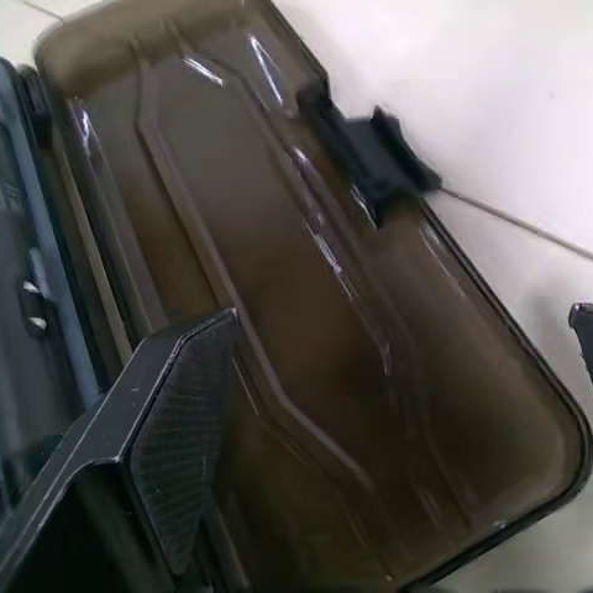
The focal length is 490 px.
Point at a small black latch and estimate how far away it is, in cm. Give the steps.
Location: (371, 151)
Edges: (335, 162), (398, 121)
Span in pixels = sqrt((398 - 335)^2 + (162 - 121)^2) = 75 px
Real span: about 2.2 cm
Distance from the camera = focal length * real span / span in pixels = 490 * 2.2 / 75 = 14.4 cm
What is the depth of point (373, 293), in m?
0.125
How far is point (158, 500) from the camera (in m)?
0.062
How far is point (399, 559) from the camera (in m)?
0.096
